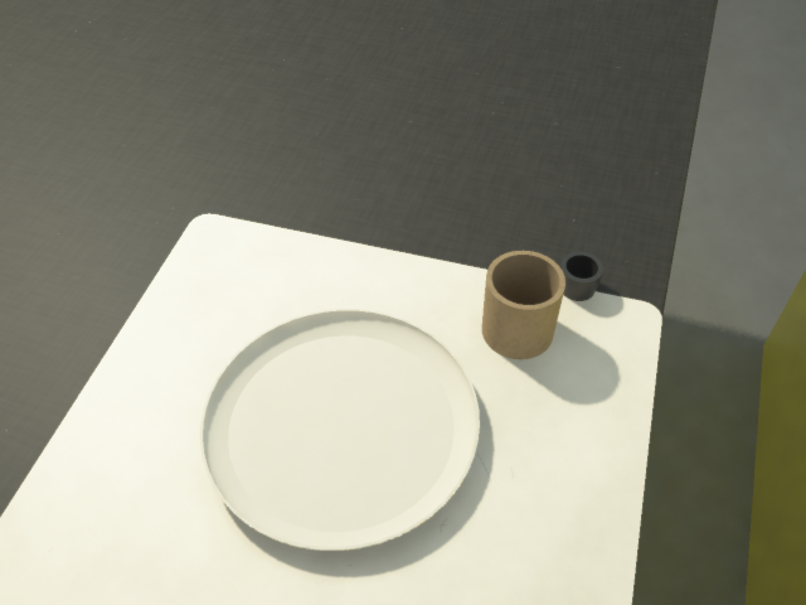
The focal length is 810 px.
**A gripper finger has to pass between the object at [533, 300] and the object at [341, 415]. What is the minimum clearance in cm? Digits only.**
3.6

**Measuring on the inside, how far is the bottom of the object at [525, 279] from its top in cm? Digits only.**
6.3

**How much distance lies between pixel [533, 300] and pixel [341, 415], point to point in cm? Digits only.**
19.0

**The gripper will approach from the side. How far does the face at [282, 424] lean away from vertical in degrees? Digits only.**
90

